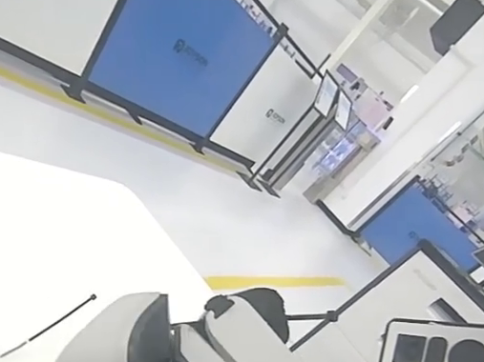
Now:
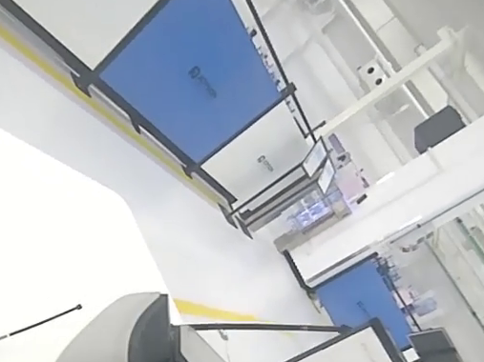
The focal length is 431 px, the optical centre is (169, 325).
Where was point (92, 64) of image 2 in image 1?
[78, 70]
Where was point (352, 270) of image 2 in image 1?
[395, 200]
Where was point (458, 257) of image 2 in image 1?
out of view
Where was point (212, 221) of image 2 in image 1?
[232, 190]
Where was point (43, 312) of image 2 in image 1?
[57, 311]
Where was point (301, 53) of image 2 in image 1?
out of view
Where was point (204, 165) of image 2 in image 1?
[213, 136]
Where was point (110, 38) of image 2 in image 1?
[89, 39]
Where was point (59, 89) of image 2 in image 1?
[52, 103]
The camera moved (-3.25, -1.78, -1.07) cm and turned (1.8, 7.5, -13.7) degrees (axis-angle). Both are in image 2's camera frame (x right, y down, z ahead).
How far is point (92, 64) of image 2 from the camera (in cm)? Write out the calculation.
Same point in image 1: (78, 70)
Lens distortion: small
With the camera's turn undone = (78, 70) rotated by (-1.8, -7.5, 13.7) degrees = (83, 60)
Parallax in x = 83 - 92 = -9 px, too small to triangulate
Depth by eye ≈ 226.6 cm
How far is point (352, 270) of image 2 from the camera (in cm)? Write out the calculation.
Same point in image 1: (395, 200)
Lens distortion: small
With the camera's turn undone = (395, 200) rotated by (-1.8, -7.5, 13.7) degrees = (346, 268)
Parallax in x = 346 - 352 = -6 px, too small to triangulate
Depth by eye ≈ 400.7 cm
